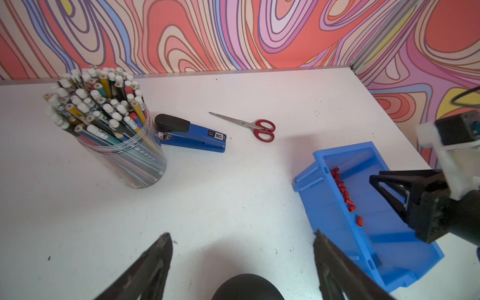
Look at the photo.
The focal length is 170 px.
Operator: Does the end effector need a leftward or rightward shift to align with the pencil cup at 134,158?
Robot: Pretty sure it's left.
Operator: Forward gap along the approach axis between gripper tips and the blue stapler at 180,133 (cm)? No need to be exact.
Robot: Roughly 26 cm.
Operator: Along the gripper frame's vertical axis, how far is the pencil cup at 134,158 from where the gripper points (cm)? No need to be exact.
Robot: It's 3 cm down in the gripper's frame.
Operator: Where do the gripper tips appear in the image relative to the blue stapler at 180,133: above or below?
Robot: The gripper tips appear below the blue stapler at 180,133 in the image.
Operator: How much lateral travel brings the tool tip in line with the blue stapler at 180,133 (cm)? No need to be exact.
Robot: Should be 12 cm to the left.
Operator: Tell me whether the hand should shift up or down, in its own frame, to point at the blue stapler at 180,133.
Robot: It's down.
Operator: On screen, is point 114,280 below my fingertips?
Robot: Yes.
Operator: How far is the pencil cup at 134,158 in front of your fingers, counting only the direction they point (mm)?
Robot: Around 144 mm to go.
